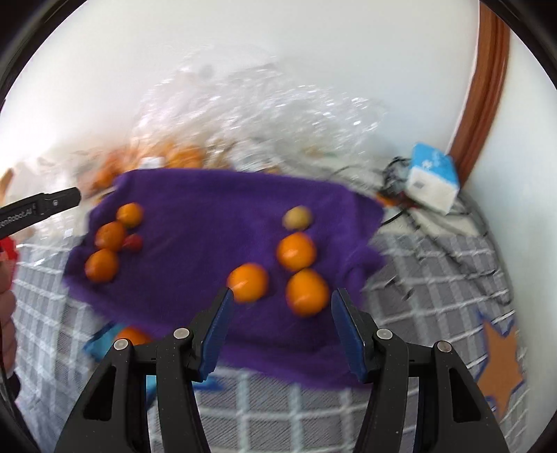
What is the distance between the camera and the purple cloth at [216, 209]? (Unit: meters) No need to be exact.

Looks like 0.26 meters.

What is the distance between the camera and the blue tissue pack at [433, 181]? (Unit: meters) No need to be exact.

Looks like 0.26 meters.

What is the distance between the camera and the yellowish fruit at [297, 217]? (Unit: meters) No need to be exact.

Looks like 0.23 meters.

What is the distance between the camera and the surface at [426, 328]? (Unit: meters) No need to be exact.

Looks like 0.17 meters.

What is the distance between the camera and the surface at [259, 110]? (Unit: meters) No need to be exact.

Looks like 0.29 meters.

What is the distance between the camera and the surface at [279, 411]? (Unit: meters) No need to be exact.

Looks like 0.13 meters.

